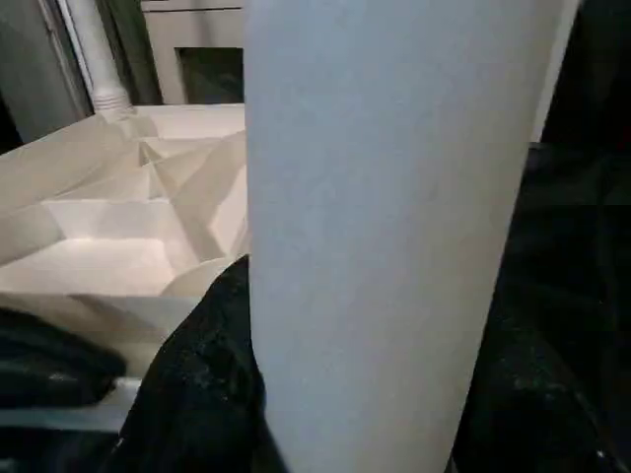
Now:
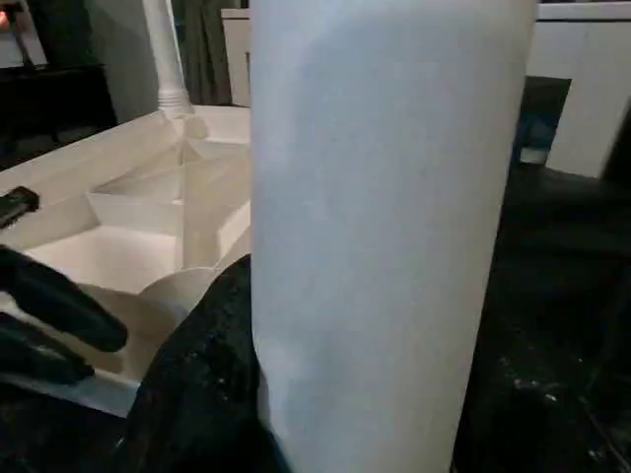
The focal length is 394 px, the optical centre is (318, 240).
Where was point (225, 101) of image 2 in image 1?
[149, 103]
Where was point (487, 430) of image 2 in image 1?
on the gripper
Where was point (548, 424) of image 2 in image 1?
on the gripper
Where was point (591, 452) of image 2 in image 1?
on the gripper
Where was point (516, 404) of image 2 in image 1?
on the gripper
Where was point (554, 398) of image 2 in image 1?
on the gripper
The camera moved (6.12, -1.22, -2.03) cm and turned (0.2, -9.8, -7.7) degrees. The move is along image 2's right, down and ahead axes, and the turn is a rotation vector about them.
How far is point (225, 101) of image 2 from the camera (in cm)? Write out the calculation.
Same point in image 1: (149, 103)
Lens distortion: small
With the camera's turn undone = (149, 103) rotated by (-0.2, 9.8, 7.7) degrees = (242, 96)
Parallax in x = 242 − 225 = 17 px
Pixels from centre = 242 − 318 = -76 px
Depth = (focal length × move right − pixels from centre × move ahead) / parallax = (394 × 6.12 − (-76) × (-2.03)) / 17 = (2411.28 − 154.28) / 17 = 2257 / 17 = 132.8 cm
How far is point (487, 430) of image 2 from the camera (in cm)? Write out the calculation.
Same point in image 1: it moves with the camera, so can't triangulate
Depth by eye ≈ 7.0 cm
